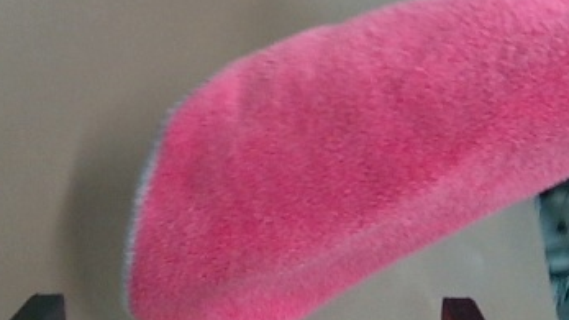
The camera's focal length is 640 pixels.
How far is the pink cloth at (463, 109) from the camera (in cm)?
21.9
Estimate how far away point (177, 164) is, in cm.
23.1
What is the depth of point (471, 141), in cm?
20.1
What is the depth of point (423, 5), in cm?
22.5
